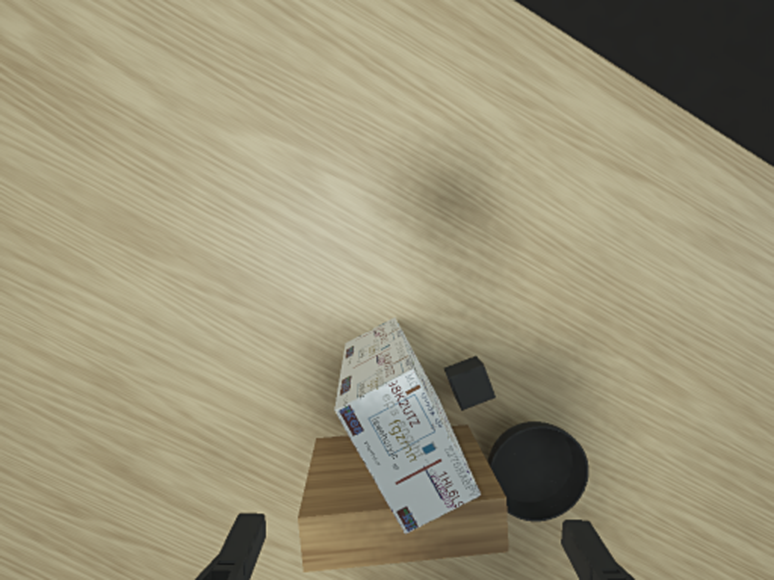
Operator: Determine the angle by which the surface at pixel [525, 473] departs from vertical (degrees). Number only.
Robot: 90
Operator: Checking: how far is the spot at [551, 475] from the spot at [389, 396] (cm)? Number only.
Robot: 22.6
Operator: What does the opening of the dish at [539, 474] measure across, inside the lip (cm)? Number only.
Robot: 7.4
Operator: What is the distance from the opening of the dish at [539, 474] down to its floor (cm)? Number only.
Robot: 1.8
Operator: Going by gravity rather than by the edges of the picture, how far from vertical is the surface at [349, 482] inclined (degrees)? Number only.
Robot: 0
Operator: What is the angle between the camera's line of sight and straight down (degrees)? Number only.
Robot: 8
